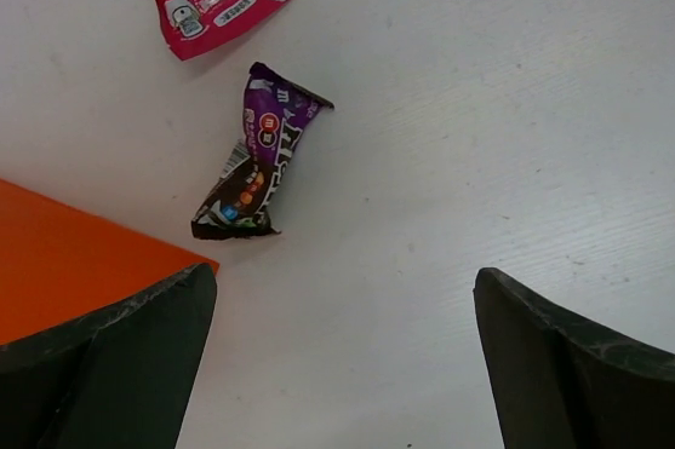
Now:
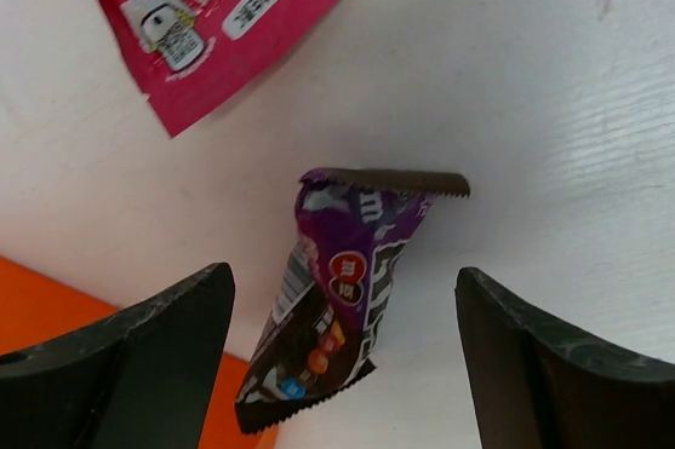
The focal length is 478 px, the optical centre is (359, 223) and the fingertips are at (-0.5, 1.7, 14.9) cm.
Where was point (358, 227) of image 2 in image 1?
[275, 104]
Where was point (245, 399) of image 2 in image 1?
[198, 220]
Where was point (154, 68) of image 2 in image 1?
[175, 34]
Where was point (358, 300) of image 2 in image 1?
[272, 144]
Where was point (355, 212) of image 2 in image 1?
[274, 96]
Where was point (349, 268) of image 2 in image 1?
[270, 123]
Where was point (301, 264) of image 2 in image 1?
[240, 151]
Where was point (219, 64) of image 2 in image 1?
[210, 36]
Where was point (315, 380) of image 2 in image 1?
[244, 207]
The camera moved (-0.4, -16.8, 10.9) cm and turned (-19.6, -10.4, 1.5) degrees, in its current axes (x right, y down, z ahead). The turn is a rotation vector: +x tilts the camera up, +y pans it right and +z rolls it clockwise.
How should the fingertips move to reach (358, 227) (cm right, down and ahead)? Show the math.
Same point in image 1: (275, 104)
Lens distortion: small
Without the rotation = (275, 104) rotated by (19.6, 10.4, -1.5) degrees = (351, -89)
Parallax in y = -89 − 227 = -316 px
Pixels from centre = -89 − 223 = -312 px
Depth = (focal length × move down − pixels from centre × move ahead) / parallax = (478 × (-16.8) − (-312) × 10.9) / (-316) = (-8030.4 − (-3400.8)) / (-316) = -4629.6 / (-316) = 14.7 cm
Right of the camera = (x − centre x) × depth / focal length = (358 − 359) × 14.7 / 478 = 0.0 cm
Down from the camera = (y − centre y) × depth / focal length = (227 − 223) × 14.7 / 478 = 0.1 cm
From the fingertips = (right, down, depth) − fingertips = (0.0, 0.1, 14.7) − (-0.5, 1.7, 14.9) = (0.5, -1.6, -0.2) cm
Between the fingers? maybe
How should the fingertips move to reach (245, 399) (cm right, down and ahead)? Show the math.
Same point in image 1: (198, 220)
Lens distortion: small
Without the rotation = (198, 220) rotated by (19.6, 10.4, -1.5) degrees = (282, 56)
Parallax in y = 56 − 399 = -343 px
Pixels from centre = 56 − 223 = -167 px
Depth = (focal length × move down − pixels from centre × move ahead) / parallax = (478 × (-16.8) − (-167) × 10.9) / (-343) = (-8030.4 − (-1820.3)) / (-343) = -6210.1 / (-343) = 18.1 cm
Right of the camera = (x − centre x) × depth / focal length = (245 − 359) × 18.1 / 478 = -4.3 cm
Down from the camera = (y − centre y) × depth / focal length = (399 − 223) × 18.1 / 478 = 6.7 cm
From the fingertips = (right, down, depth) − fingertips = (-4.3, 6.7, 18.1) − (-0.5, 1.7, 14.9) = (-3.8, 5.0, 3.2) cm
Between the fingers? no
